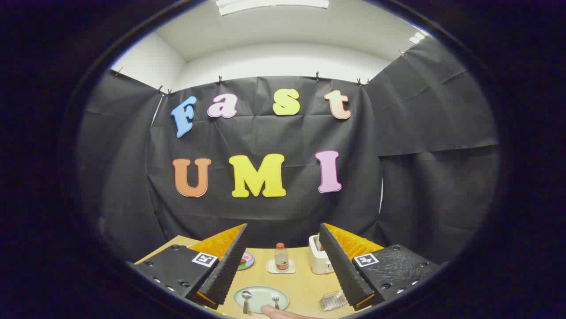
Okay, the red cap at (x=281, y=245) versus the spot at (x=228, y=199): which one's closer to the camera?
the red cap at (x=281, y=245)

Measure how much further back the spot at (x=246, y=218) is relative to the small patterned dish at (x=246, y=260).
approximately 27.1cm

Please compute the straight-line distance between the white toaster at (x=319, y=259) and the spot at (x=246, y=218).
approximately 55.6cm

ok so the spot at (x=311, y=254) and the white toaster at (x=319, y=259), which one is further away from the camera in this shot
the spot at (x=311, y=254)

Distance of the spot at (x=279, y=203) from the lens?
approximately 84.0cm

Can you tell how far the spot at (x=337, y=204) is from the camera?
approximately 87.2cm

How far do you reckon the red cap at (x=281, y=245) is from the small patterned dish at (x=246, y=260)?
approximately 30.9cm

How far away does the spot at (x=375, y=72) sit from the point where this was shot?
approximately 91.8cm

